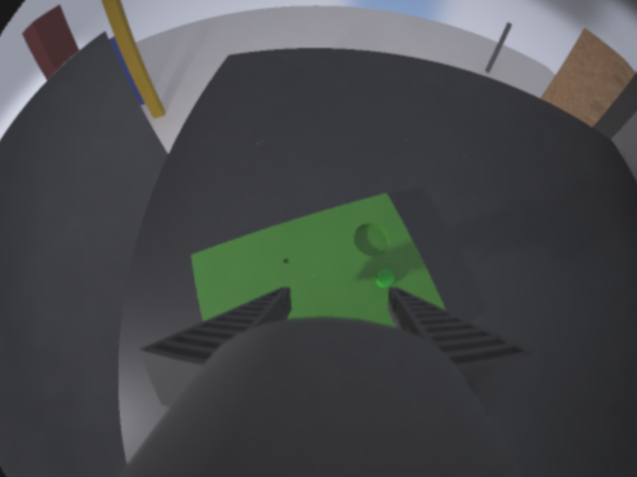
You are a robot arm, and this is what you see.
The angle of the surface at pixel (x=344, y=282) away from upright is 90 degrees.
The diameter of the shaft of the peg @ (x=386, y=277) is 1.3cm.
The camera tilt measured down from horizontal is 65 degrees.
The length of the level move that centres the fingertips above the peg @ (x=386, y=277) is 4.3cm.
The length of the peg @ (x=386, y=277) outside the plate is 0.7cm.
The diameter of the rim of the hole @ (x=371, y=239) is 3.1cm.
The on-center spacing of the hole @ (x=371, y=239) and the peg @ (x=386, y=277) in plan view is 3.6cm.
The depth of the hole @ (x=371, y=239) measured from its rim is 0.6cm.
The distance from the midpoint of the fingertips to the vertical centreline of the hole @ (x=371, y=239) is 6.4cm.
